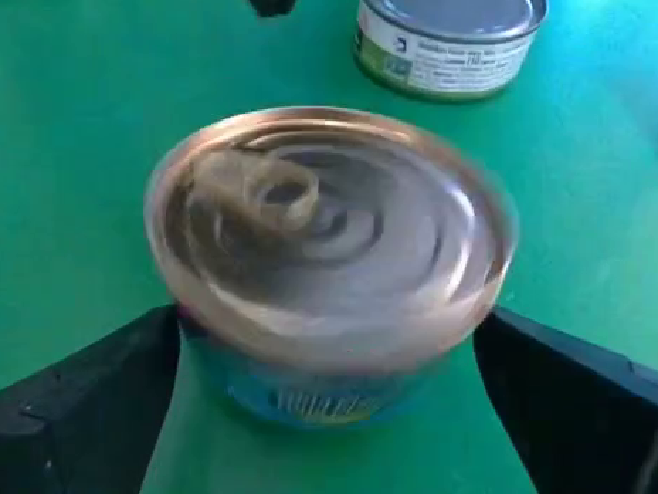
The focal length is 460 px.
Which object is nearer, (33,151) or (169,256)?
(169,256)

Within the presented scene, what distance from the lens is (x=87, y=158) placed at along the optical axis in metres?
0.183

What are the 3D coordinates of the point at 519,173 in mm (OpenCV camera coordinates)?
(81, -31, 206)

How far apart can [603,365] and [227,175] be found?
0.284ft

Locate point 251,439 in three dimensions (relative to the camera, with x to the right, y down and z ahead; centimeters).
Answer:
(-2.2, 5.4, 12.8)

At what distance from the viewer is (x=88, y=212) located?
16.7 centimetres

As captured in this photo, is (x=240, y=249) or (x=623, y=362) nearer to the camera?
(x=623, y=362)

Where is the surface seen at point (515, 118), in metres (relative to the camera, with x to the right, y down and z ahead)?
(0.088, -0.061, 0.228)

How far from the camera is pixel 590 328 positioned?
164 mm

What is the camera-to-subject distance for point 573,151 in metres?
0.219

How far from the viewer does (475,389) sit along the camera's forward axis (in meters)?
0.145

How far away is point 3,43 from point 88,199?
5.02 inches

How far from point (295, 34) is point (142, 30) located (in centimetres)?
8.4

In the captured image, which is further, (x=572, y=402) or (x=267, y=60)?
(x=267, y=60)

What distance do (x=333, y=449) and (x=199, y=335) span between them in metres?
0.055

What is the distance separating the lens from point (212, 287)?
0.099m

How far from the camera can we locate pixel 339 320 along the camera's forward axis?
0.320 ft

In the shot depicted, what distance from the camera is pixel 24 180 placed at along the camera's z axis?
172mm

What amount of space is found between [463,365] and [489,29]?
0.475ft

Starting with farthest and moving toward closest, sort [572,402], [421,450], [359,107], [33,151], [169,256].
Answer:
[359,107]
[33,151]
[421,450]
[169,256]
[572,402]

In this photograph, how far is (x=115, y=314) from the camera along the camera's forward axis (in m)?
0.145

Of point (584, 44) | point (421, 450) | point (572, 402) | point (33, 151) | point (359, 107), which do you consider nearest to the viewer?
point (572, 402)

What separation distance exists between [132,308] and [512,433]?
0.115 meters
